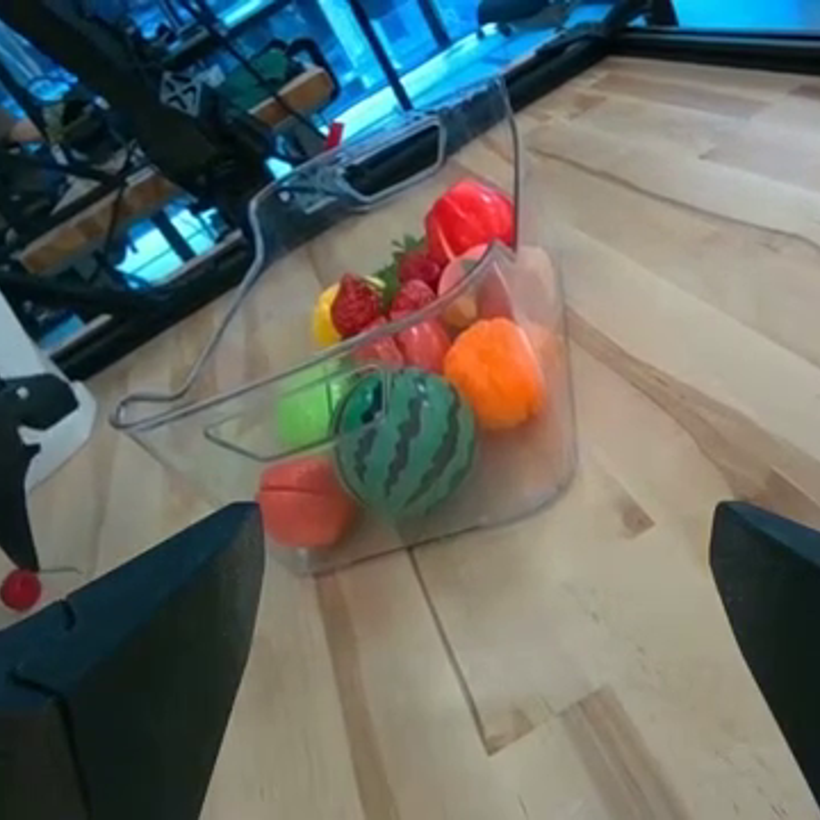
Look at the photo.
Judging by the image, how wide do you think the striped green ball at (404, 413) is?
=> ~2.1 inches
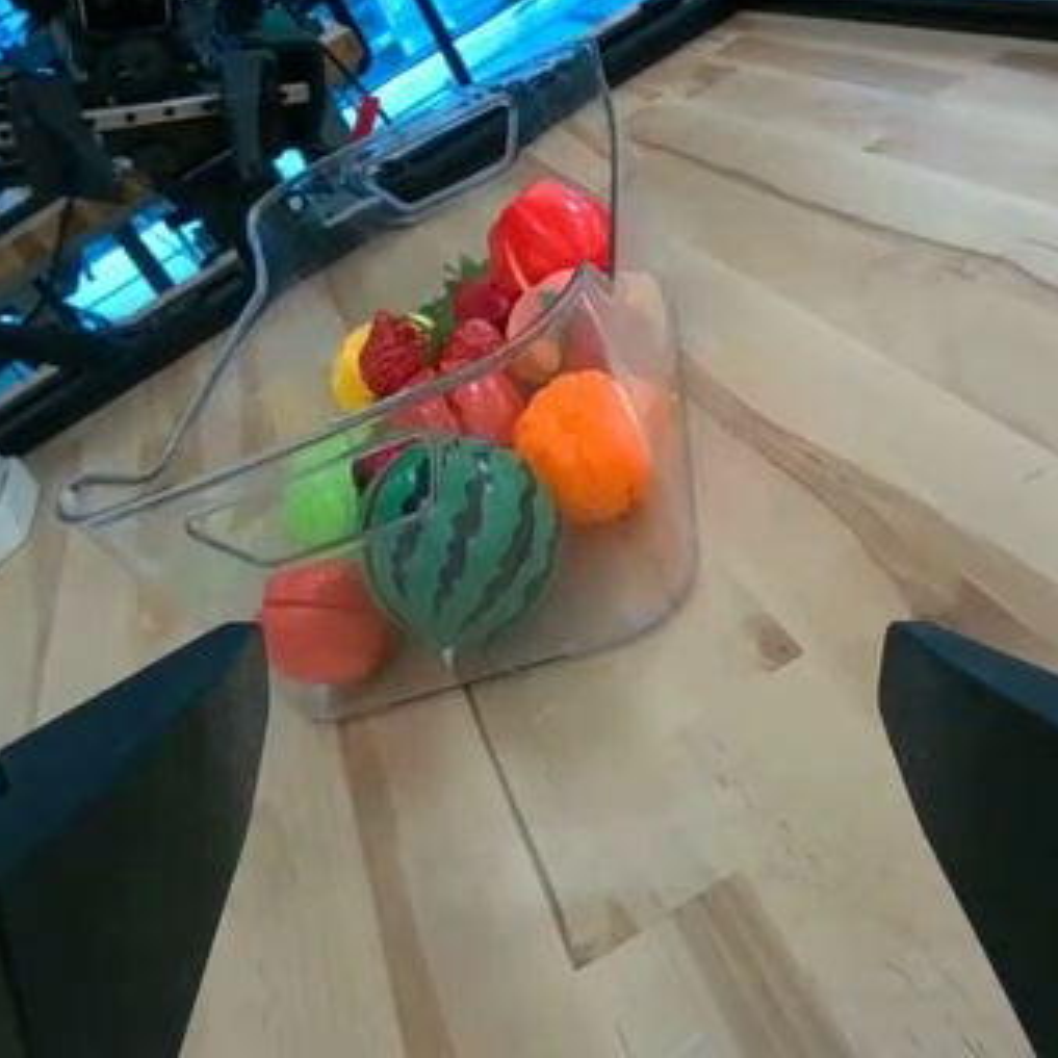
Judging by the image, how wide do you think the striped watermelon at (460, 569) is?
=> ~2.3 inches
